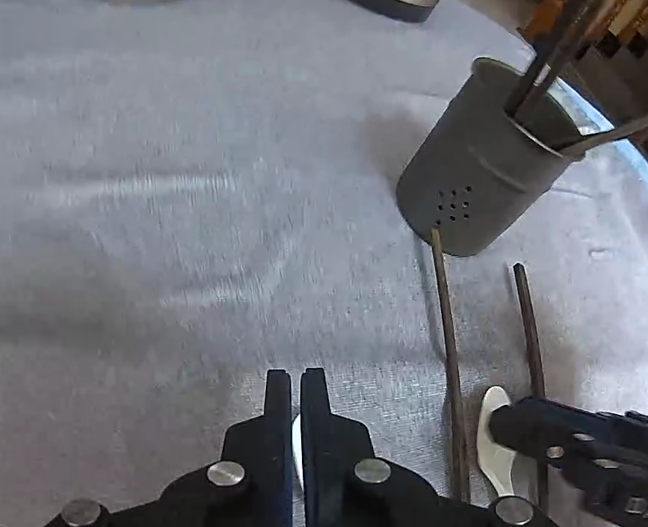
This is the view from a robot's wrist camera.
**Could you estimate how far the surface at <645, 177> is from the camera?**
484 millimetres

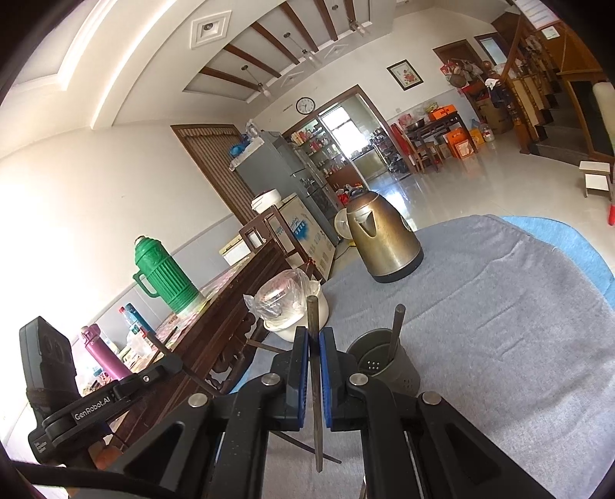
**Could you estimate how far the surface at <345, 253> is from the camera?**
2619 millimetres

